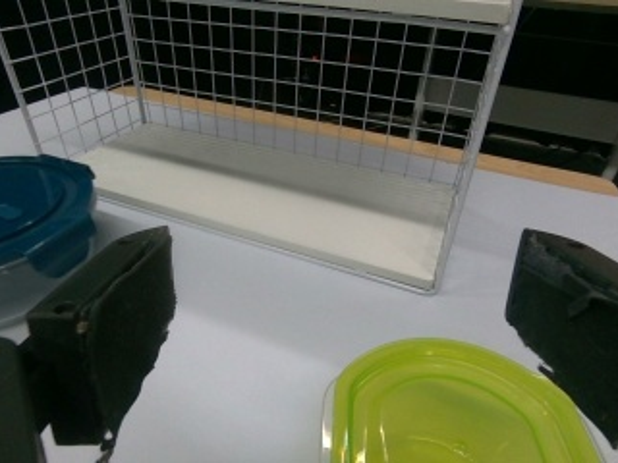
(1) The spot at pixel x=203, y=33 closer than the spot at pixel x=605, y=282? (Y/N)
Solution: N
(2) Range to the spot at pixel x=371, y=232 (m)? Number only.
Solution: 0.363
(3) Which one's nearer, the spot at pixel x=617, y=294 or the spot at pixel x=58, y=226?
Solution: spot at pixel x=617, y=294
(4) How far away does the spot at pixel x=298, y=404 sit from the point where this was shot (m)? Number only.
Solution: 0.243
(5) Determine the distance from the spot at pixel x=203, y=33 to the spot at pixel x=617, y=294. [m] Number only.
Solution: 1.624
